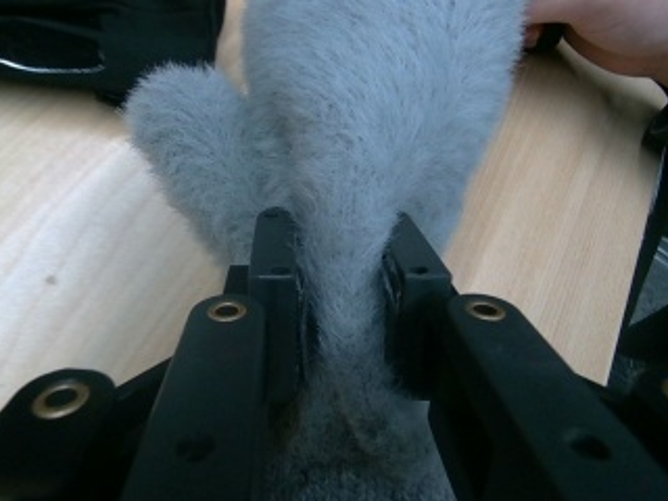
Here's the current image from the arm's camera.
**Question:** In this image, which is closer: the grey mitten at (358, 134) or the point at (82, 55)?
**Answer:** the grey mitten at (358, 134)

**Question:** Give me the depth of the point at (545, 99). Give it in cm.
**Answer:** 30.5 cm

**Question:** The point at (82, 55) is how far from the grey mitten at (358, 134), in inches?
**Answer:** 6.2 in

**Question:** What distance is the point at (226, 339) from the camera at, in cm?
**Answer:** 6.9 cm

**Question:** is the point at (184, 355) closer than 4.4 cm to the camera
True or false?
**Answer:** false

